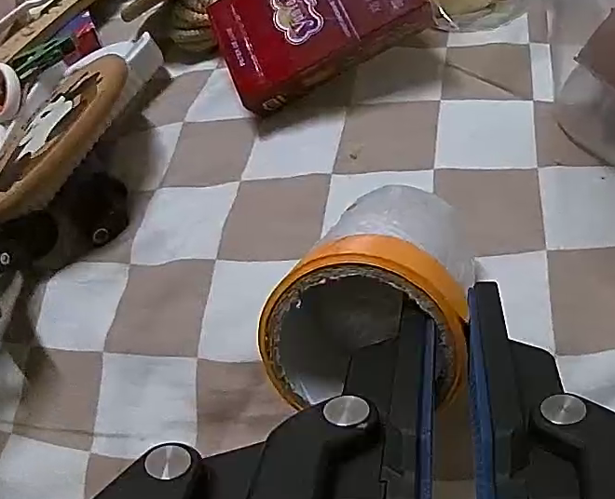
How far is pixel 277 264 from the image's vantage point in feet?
0.68

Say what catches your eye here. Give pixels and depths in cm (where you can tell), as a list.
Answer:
- red box (321, 15): 22.2 cm
- tape roll (376, 294)

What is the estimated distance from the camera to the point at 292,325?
0.12m

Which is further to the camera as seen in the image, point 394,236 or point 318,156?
point 318,156

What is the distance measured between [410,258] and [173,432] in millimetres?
118

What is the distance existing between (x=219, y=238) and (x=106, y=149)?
9.0 cm

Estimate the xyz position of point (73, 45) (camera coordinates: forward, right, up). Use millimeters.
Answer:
(306, -144, 111)

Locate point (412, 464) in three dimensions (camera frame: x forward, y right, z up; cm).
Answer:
(7.7, 1.3, -3.1)

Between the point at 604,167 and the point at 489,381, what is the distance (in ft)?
0.47

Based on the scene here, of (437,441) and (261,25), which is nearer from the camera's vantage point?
(437,441)

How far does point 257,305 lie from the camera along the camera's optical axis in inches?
7.87

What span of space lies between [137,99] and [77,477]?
0.600 feet

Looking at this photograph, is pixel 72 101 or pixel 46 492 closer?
pixel 46 492

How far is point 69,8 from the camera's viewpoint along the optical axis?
1.061ft

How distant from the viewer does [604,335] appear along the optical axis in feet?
0.53

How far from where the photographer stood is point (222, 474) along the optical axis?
0.270 ft

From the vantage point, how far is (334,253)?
0.361ft

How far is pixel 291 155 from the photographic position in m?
0.23
